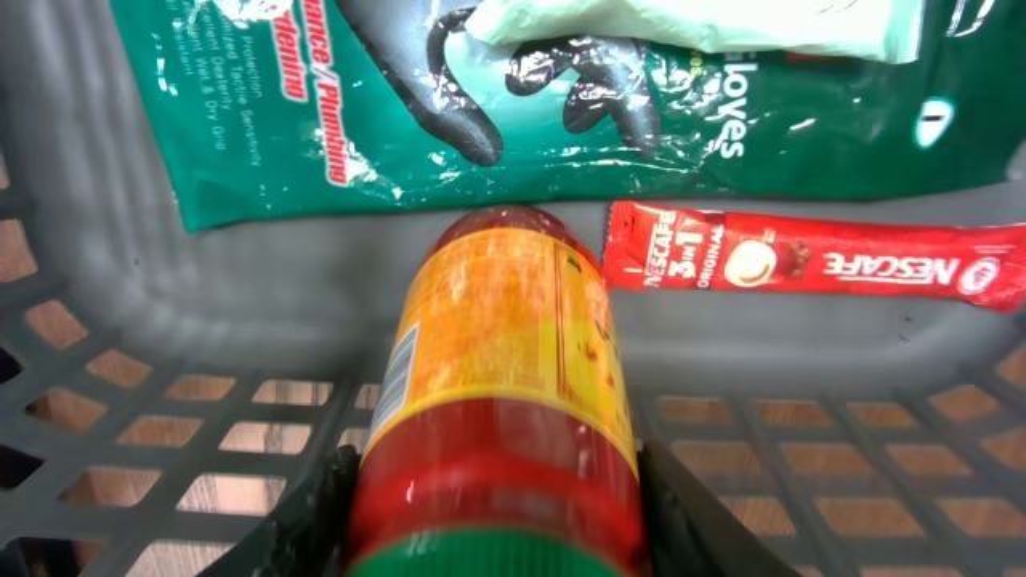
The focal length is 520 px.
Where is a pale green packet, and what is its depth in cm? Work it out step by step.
Location: (863, 29)
Opposite edges: (470, 32), (919, 32)
Size in the image = 919 - 470 = 449 px
Real size ≈ 12.1 cm
Distance from the camera = focal length × real size / size in the image = 520 × 12.1 / 449 = 14.0 cm
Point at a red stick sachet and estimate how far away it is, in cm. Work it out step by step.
Location: (675, 247)
Opposite edges: (814, 291), (818, 221)
Size in the image = √((818 - 814)² + (291 - 221)²) = 70 px
Real size ≈ 2.5 cm
Distance from the camera = focal length × real size / size in the image = 520 × 2.5 / 70 = 18.6 cm
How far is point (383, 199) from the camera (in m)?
0.173
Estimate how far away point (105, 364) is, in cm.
17.8
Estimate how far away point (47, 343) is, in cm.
16.9
